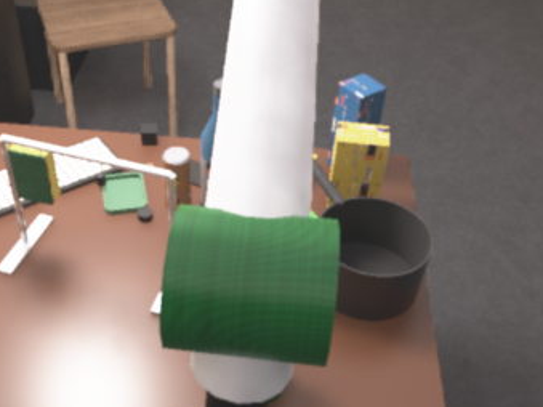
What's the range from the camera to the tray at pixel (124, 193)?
around 1.45 metres
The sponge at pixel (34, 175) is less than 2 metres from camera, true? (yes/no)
yes
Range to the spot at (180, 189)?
around 1.37 metres
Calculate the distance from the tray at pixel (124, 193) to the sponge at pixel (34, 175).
around 0.28 metres
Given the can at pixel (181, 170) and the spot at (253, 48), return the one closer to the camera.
the spot at (253, 48)
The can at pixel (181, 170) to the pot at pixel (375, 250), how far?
around 0.40 metres
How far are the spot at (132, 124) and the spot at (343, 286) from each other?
around 1.78 metres
